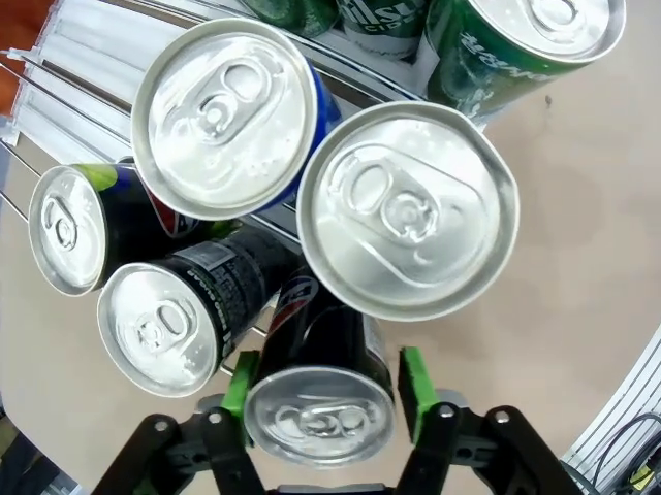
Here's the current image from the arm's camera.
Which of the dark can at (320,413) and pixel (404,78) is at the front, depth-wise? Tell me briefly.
That's the dark can at (320,413).
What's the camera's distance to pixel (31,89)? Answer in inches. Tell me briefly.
It's 9.3 inches away.
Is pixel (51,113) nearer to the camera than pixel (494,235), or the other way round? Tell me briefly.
Should be pixel (494,235).
